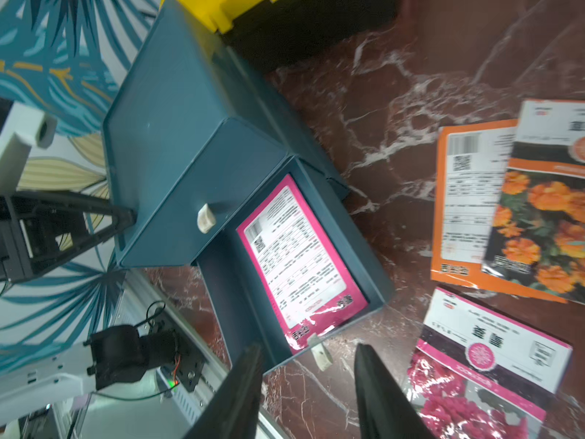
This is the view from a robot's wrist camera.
what is distance between the surface at (57, 348) and the surface at (78, 274)
Roughly is fine.
Answer:
roughly 192 mm
i need the depth for the surface at (25, 251)
Roughly is fine.
Answer:
roughly 210 mm
Is the surface at (57, 348) at less than 300 mm from the camera?
Answer:
nope
